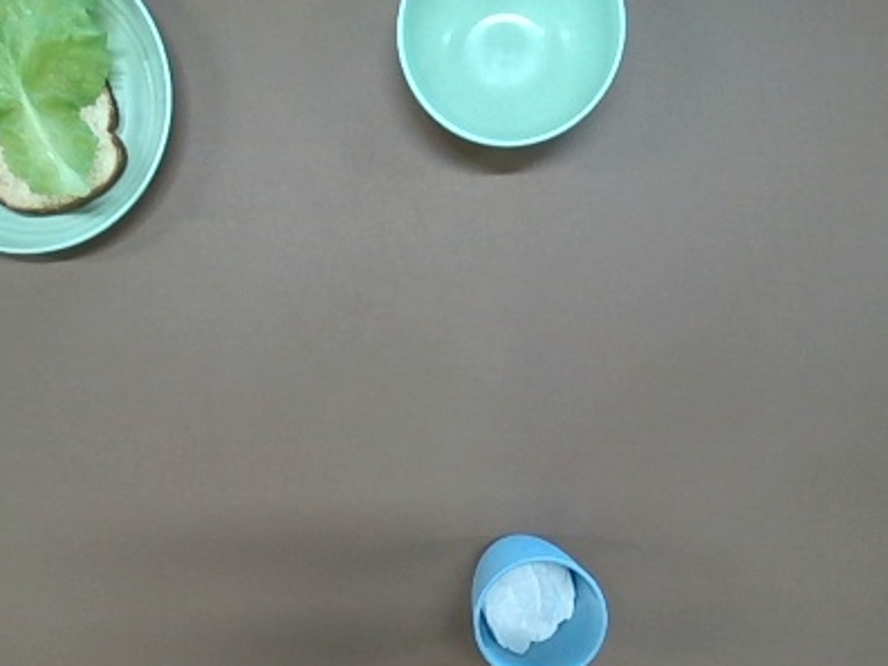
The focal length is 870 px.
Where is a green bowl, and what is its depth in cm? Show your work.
Location: (512, 5)
Edges: (398, 26), (624, 26)
Span in pixels = 624 - 398 = 226 px
Actual span ≈ 13.6 cm
Depth = focal length · actual span / span in pixels = 870 · 13.6 / 226 = 52.4 cm
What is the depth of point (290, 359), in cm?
59.8
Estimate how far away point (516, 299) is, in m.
0.589
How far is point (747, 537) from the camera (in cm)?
60.7
